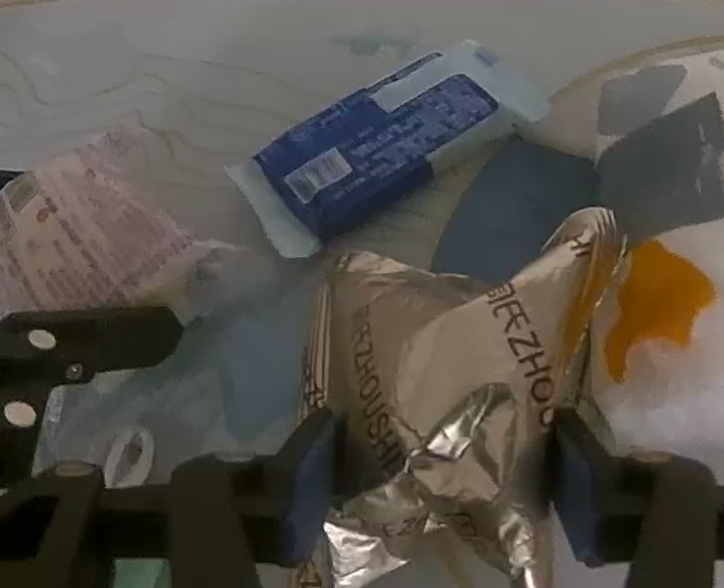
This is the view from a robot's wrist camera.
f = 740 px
Of point (114,179) and point (716,226), the camera is farther from point (114,179).
The depth of point (626,260) is 16.6 cm.
Of point (154,182) and point (17,476), the more distant from the viewpoint is point (154,182).
In the real scene, point (29,350) and point (154,182) are separated by 12.3 cm, point to point.
The camera is separated from point (375,212) by 22.9 cm.
Measured in 3D, the distance from point (17,476) to point (626,260) is 14.5 cm.
